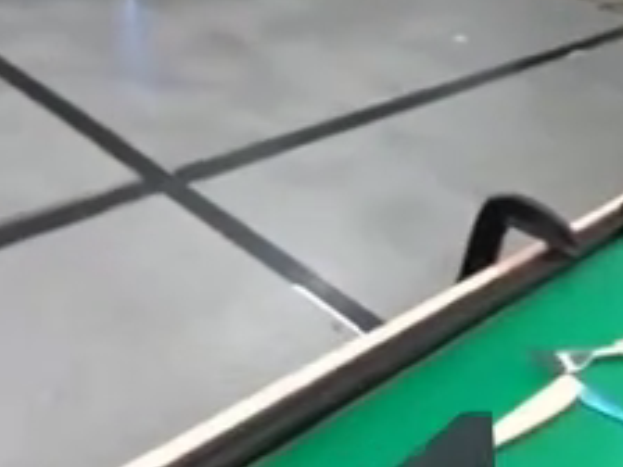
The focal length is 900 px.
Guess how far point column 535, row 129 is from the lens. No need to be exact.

About 292 centimeters.

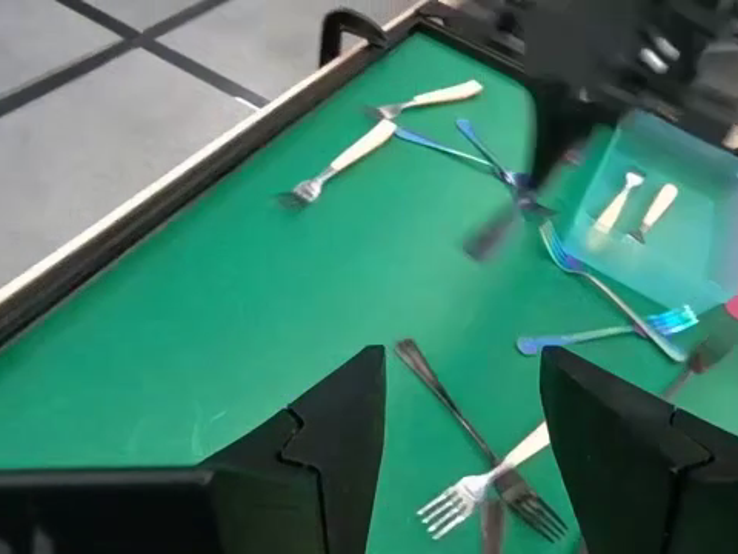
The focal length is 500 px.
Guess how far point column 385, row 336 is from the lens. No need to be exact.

About 47 centimeters.

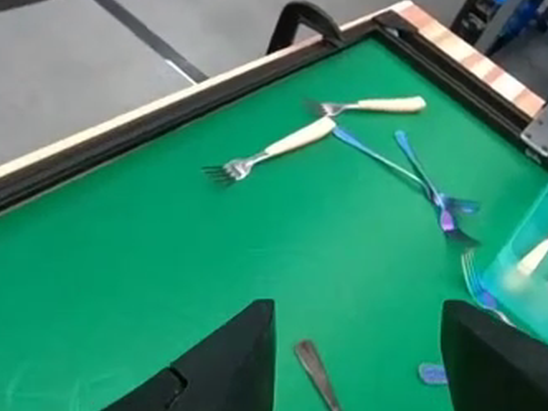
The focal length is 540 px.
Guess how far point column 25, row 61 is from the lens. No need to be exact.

About 180 centimeters.

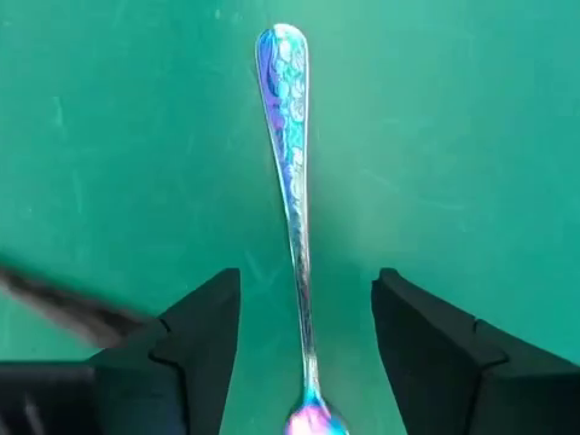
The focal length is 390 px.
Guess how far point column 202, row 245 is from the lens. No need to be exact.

About 13 centimeters.

